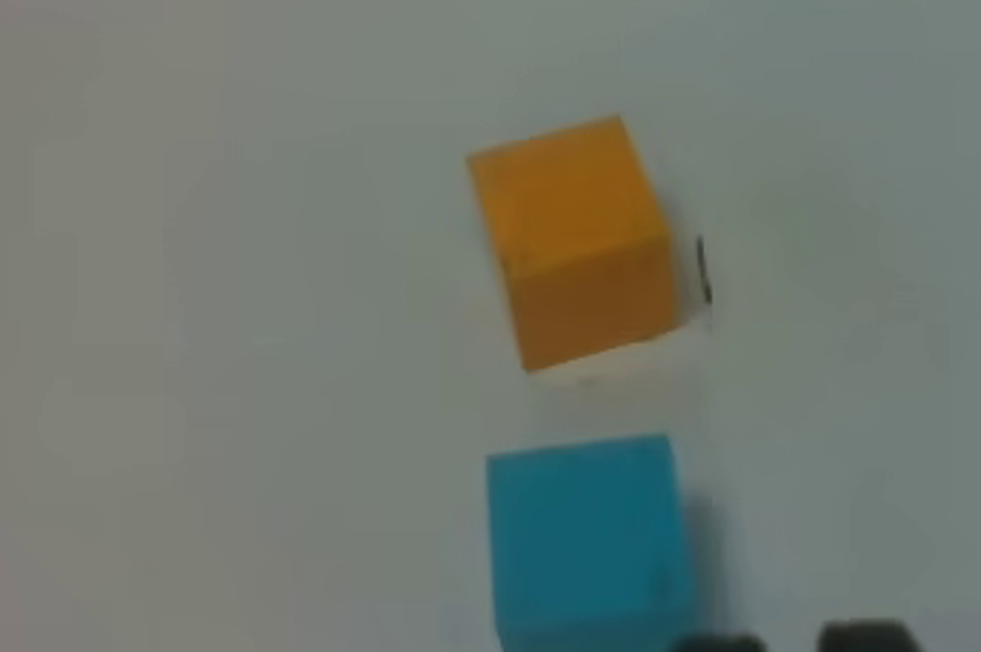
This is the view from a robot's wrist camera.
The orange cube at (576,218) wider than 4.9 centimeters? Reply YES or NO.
NO.
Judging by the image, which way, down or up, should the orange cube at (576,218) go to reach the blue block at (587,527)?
Down.
